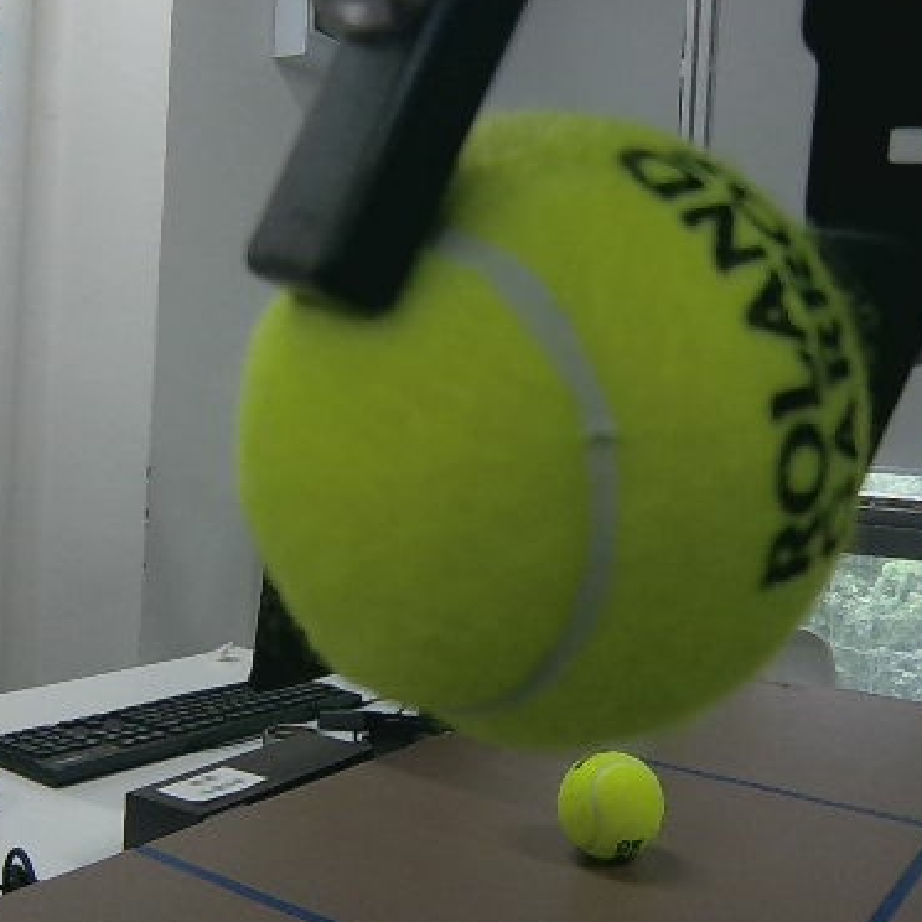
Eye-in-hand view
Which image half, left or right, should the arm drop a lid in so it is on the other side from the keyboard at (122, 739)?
right
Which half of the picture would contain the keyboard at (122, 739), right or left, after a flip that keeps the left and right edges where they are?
left
